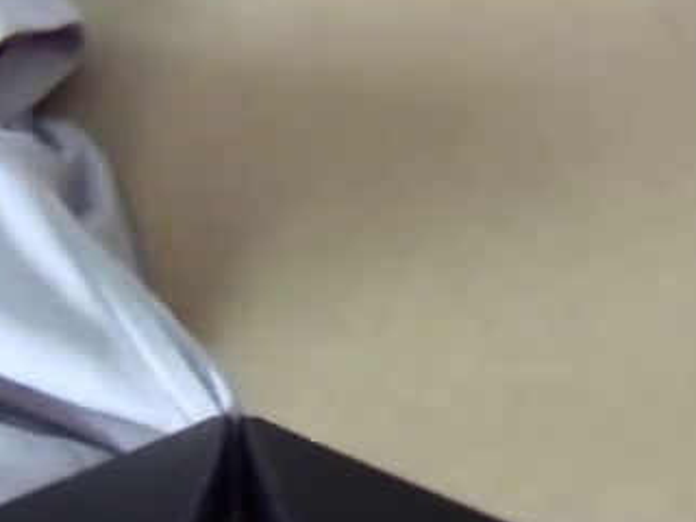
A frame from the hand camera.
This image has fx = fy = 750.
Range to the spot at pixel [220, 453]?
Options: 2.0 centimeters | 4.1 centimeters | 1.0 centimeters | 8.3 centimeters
8.3 centimeters
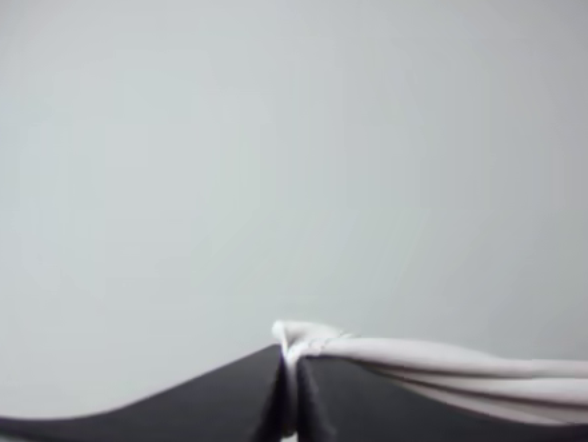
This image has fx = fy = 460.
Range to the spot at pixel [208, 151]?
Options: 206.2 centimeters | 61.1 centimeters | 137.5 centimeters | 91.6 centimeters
61.1 centimeters
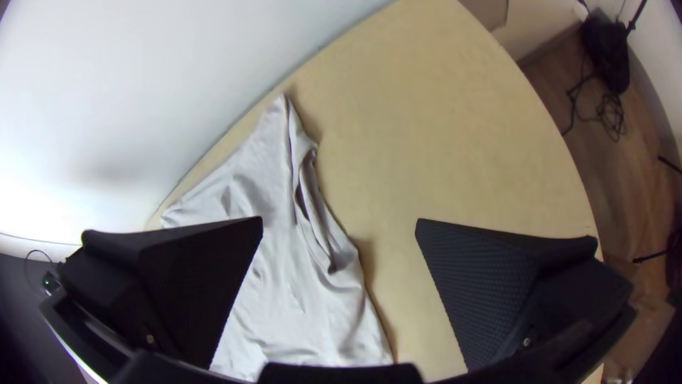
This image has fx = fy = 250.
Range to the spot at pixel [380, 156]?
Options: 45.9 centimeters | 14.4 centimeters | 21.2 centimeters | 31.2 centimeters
31.2 centimeters
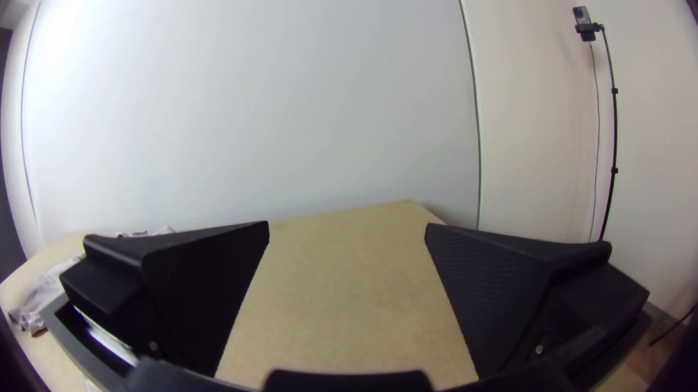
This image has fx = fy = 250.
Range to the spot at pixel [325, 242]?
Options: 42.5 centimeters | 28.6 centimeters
42.5 centimeters
